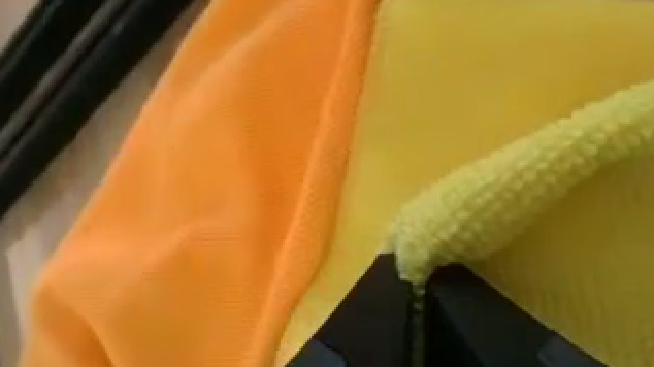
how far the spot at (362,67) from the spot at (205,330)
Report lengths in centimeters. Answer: 12.1 centimeters
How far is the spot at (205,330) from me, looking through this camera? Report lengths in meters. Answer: 0.256 meters
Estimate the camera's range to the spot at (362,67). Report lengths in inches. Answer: 7.9 inches
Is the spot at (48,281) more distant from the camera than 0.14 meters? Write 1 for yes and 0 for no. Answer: 1
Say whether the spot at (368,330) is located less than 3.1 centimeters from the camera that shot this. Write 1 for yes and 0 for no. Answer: 0
